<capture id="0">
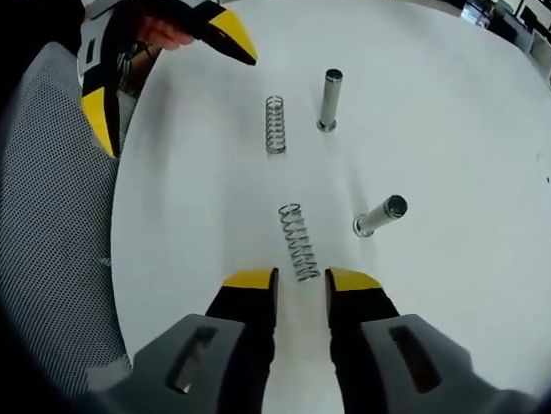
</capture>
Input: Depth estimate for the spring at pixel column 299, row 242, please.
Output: The spring at pixel column 299, row 242 has a depth from the camera of 14.6cm.
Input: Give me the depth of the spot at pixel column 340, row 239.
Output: Along the camera's viewing axis, the spot at pixel column 340, row 239 is 14.4cm out.
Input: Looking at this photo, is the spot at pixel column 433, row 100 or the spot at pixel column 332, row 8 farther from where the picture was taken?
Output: Of the spot at pixel column 433, row 100 and the spot at pixel column 332, row 8, the one sitting further away is the spot at pixel column 332, row 8.
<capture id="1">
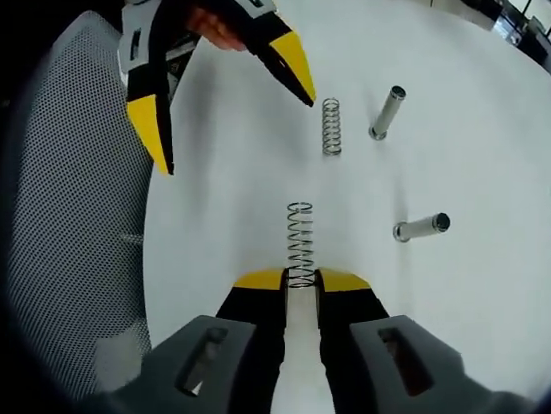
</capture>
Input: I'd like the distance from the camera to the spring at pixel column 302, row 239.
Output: Along the camera's viewing axis, the spring at pixel column 302, row 239 is 16.3cm out.
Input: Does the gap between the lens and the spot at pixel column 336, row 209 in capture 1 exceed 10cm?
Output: Yes.
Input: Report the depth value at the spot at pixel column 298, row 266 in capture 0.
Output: The depth at the spot at pixel column 298, row 266 in capture 0 is 14.0cm.
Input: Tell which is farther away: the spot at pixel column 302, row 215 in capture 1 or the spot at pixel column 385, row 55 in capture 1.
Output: As for the spot at pixel column 302, row 215 in capture 1 and the spot at pixel column 385, row 55 in capture 1, the farther away is the spot at pixel column 385, row 55 in capture 1.
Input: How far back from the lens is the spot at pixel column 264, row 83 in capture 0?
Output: The depth of the spot at pixel column 264, row 83 in capture 0 is 20.1cm.
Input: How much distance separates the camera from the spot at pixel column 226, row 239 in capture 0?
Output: The distance between the lens and the spot at pixel column 226, row 239 in capture 0 is 15.1cm.
